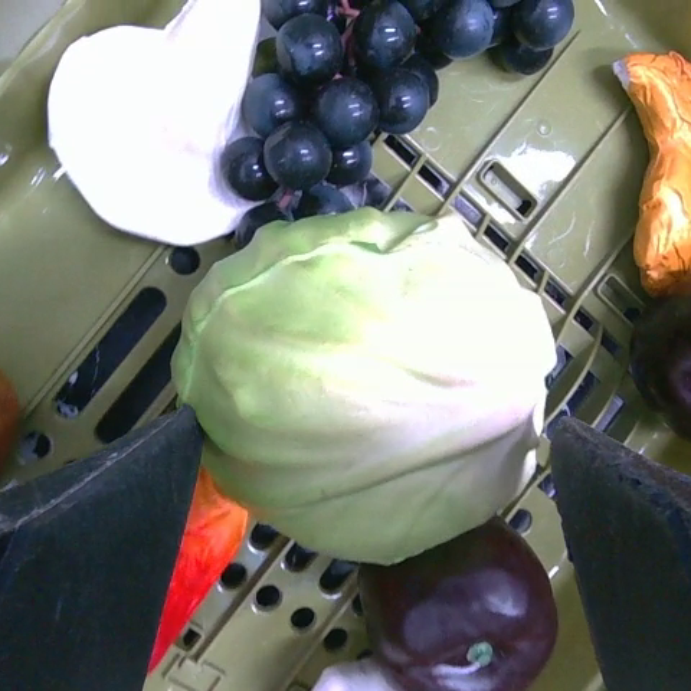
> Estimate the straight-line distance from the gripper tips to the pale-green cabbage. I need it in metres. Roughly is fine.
0.03 m
